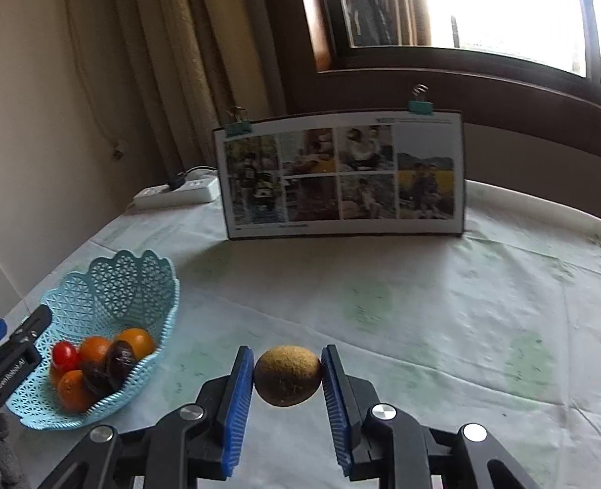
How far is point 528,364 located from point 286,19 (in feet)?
2.74

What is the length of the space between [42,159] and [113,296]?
0.60 metres

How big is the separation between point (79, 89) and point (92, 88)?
3.9 centimetres

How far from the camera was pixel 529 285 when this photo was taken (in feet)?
0.78

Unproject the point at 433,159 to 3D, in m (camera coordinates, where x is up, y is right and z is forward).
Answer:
(0.096, 0.147, 0.306)

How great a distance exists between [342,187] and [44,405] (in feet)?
1.26

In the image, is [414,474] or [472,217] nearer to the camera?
[414,474]

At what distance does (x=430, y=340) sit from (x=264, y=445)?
0.483ft

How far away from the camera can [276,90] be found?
2.489 ft

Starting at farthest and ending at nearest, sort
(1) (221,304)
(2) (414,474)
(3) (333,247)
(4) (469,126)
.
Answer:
(4) (469,126) → (3) (333,247) → (1) (221,304) → (2) (414,474)

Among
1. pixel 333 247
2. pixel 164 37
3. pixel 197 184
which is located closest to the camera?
pixel 333 247

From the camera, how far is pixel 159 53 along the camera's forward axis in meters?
0.65

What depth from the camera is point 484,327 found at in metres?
0.21

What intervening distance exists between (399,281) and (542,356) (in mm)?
153

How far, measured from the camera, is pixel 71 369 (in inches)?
7.47

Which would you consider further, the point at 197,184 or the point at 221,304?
the point at 197,184

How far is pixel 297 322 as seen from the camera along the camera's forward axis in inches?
10.00

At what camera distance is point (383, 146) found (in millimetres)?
313

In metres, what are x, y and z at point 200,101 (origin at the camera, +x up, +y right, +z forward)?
(0.370, -0.246, 0.683)

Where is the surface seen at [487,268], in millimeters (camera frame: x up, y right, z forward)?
(-20, 192, 269)

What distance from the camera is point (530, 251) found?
277 millimetres

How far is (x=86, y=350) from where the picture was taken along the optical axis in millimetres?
207

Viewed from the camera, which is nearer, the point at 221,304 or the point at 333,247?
the point at 221,304
